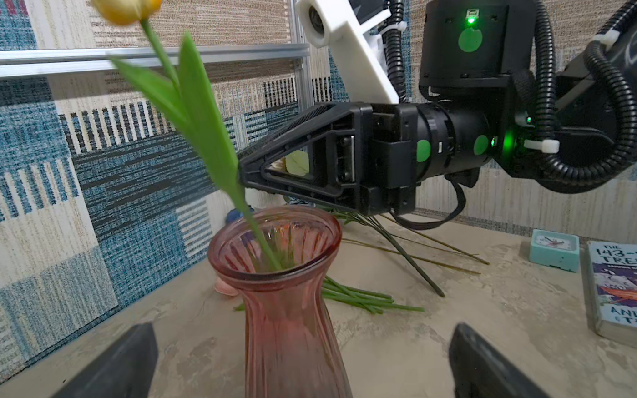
Distance of the surface at 531,313 from the lens? -> 44.5 cm
From where this photo was taken, how far away is the surface at 97,53? -> 40.6 cm
What distance separates the surface at 295,240 from the camera? -> 26.5 cm
What is the distance between the surface at 295,240 and the surface at 531,313, measured point to point? -> 36.9 cm
What depth would a depth sensor at the camera report for the surface at 95,38? -> 44.1 cm
